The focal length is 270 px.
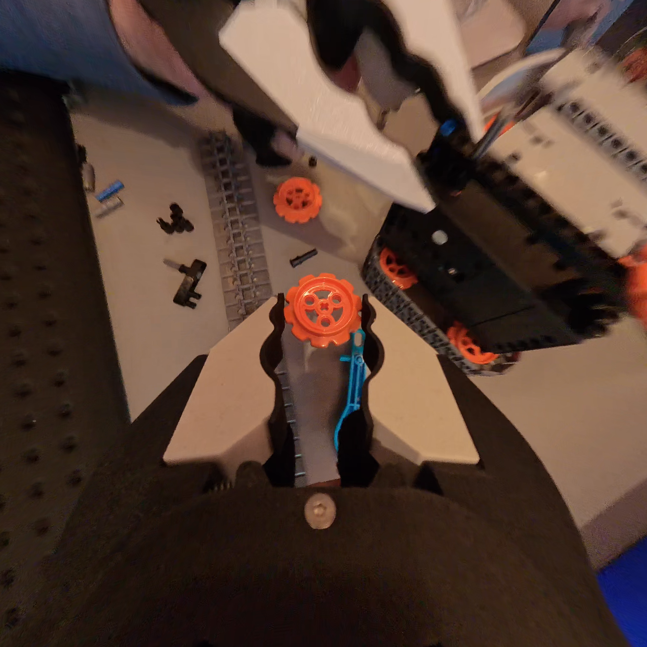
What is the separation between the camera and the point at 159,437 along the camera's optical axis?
6.5 centimetres

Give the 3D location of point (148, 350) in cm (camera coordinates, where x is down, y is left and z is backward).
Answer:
(2.1, 13.5, -20.8)

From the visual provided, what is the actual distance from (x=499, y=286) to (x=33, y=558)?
0.305 metres

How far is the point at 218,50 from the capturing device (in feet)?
0.324

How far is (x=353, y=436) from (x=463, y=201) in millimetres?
160

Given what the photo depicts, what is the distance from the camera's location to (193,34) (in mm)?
98

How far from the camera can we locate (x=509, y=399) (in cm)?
21.0

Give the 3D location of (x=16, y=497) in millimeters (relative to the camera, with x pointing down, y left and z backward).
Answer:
(109, 192, -170)

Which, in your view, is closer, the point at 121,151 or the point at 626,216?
the point at 626,216

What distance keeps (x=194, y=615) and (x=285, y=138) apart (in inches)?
6.17

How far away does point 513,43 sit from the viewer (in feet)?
0.885

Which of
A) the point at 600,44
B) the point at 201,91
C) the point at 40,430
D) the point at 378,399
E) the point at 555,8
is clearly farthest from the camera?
the point at 555,8

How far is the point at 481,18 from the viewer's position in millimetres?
275

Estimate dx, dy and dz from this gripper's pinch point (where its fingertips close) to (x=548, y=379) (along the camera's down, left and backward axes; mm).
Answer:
(59, -176, -61)

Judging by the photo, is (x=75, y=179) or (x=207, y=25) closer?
(x=207, y=25)

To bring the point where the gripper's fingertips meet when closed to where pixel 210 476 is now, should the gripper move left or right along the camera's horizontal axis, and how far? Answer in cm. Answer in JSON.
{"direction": "left", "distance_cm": 2.5}

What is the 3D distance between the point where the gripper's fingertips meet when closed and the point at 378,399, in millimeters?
86

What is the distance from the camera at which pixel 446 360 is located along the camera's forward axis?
0.090 m

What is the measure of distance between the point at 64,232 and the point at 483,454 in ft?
0.958

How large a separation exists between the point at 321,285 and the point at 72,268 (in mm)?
197

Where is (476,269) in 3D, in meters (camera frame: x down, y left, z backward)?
(-0.026, -0.074, -0.131)

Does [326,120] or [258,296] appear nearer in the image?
[326,120]

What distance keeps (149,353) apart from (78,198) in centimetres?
14.2

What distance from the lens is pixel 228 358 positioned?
0.294 feet

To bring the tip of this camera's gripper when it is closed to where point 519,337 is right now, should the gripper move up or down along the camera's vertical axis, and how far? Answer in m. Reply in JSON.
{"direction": "down", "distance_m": 0.022}

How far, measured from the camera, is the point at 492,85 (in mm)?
122

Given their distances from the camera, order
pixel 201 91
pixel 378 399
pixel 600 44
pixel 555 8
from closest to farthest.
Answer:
pixel 378 399 → pixel 201 91 → pixel 600 44 → pixel 555 8
